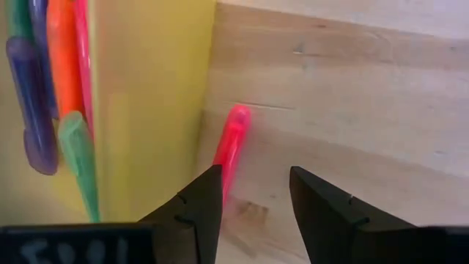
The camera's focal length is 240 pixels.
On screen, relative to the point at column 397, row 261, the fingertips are higher.
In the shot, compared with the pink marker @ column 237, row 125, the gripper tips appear lower.
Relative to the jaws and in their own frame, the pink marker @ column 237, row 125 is 1.0 cm left, 2.2 cm up and 0.7 cm forward.
